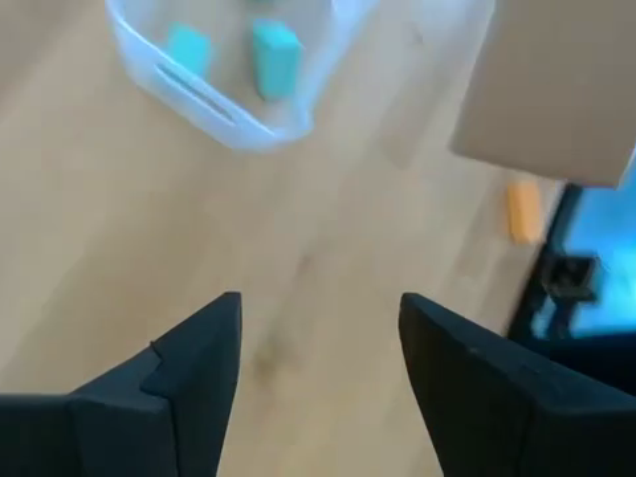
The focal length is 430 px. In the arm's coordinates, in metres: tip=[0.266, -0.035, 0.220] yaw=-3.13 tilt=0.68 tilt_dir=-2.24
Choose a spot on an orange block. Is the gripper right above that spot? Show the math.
Orange block: at (522, 191)
Spot straight below the gripper: (153, 317)
Offset right in the picture ≈ 0.358 m
Offset up in the picture ≈ 0.127 m
Picture right, in the arm's axes = (cos(yaw), sin(yaw)) = (cos(-3.13), sin(-3.13)) = (-1.000, -0.012)
Picture up, in the arm's axes = (-sin(yaw), cos(yaw)) = (0.012, -1.000)
Move = offset right · picture right + offset up · picture up = 0.358 · (-1.000, -0.012) + 0.127 · (0.012, -1.000) = (-0.356, -0.131) m
Target = tip + move = (0.266, -0.035) + (-0.356, -0.131) = (-0.090, -0.166) m
Distance to move = √((-0.356)² + (-0.131)²) = 0.379 m
Lined up (within 0.02 m)? 0.379 ≥ 0.02, so no
